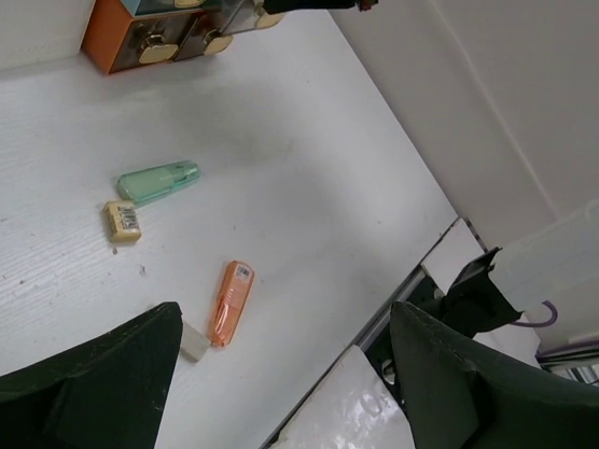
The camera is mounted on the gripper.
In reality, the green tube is 2.8 cm wide.
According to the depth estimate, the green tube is 37.2 cm from the camera.
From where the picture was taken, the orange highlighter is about 39.4 cm away.
